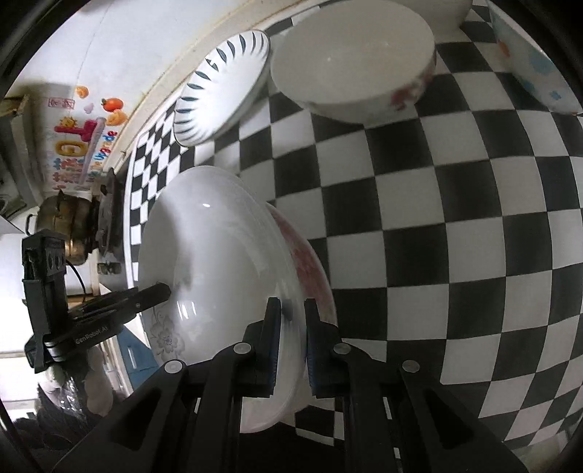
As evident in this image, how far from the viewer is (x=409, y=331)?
14.2cm

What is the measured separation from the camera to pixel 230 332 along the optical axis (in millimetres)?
184

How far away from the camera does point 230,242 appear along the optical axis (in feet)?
0.590

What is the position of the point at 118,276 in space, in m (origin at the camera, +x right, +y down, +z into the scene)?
(-0.522, 0.089, 0.528)

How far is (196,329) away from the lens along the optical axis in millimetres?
204

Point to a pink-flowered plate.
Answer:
[310,262]

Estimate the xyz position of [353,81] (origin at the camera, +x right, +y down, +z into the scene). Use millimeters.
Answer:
(55, -145, 152)

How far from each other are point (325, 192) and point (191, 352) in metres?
0.208

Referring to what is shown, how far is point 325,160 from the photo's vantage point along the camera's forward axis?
177 millimetres

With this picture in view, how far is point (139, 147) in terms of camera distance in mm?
436

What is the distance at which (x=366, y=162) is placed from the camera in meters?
0.158

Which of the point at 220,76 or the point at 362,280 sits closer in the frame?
the point at 362,280

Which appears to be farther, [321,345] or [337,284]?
[337,284]

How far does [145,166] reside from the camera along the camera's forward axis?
1.341 feet

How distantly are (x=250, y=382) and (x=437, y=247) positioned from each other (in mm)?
140

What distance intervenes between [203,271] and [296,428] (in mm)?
205

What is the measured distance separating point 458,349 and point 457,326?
20 mm

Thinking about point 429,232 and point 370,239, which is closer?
point 429,232
